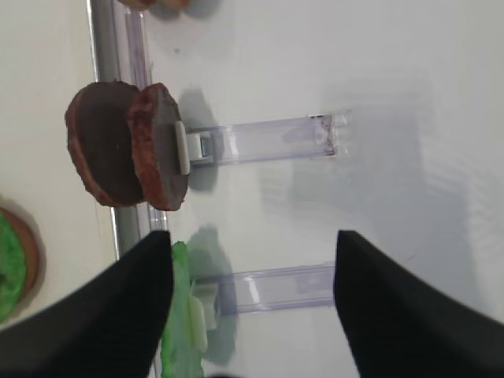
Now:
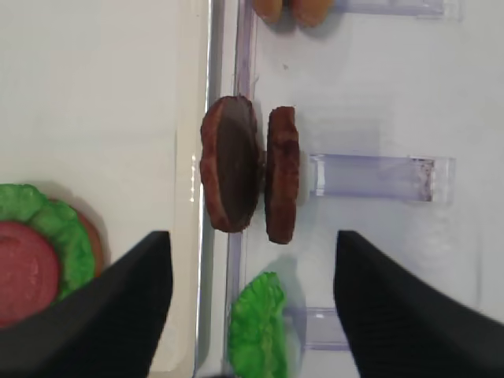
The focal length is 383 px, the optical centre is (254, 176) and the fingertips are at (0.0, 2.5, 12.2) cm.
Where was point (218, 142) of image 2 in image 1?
[80, 124]
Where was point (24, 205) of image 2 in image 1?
out of view
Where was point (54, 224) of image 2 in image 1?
out of view
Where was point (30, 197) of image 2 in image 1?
out of view
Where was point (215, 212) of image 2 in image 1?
[92, 188]
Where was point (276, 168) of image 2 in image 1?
[132, 138]
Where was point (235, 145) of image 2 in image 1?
[110, 126]
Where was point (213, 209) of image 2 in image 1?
[89, 186]
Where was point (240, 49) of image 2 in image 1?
[131, 40]
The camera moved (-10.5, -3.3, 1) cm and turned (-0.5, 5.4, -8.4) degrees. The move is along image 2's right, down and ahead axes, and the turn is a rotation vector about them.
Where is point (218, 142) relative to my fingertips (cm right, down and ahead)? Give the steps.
Match in image 1: (80, 124)
Lens distortion: small
With the camera's turn undone = (80, 124) rotated by (0.5, -5.4, 8.4) degrees = (45, 89)
Parallax in x = 45 - 218 = -173 px
Pixels from centre = 45 - 254 = -209 px
Depth = (focal length * move right - pixels from centre * move ahead) / parallax = (383 * (-10.5) - (-209) * 1) / (-173) = (-4021.5 - (-209)) / (-173) = -3812.5 / (-173) = 22.0 cm
Right of the camera = (x - centre x) * depth / focal length = (218 - 254) * 22.0 / 383 = -2.1 cm
Down from the camera = (y - centre y) * depth / focal length = (142 - 176) * 22.0 / 383 = -2.0 cm
From the fingertips = (right, down, depth) - fingertips = (-2.1, -2.0, 22.0) - (0.0, 2.5, 12.2) = (-2.1, -4.5, 9.8) cm
Between the fingers? no
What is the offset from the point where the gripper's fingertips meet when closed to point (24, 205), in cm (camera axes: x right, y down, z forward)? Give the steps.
Match in image 1: out of view, so can't triangulate
Depth by eye ~ 28.5 cm
Right of the camera ~ -16.9 cm
Down from the camera ~ 2.1 cm
From the fingertips = (right, down, depth) - fingertips = (-16.9, 2.1, 28.5) - (0.0, 2.5, 12.2) = (-16.9, -0.4, 16.3) cm
Between the fingers? no
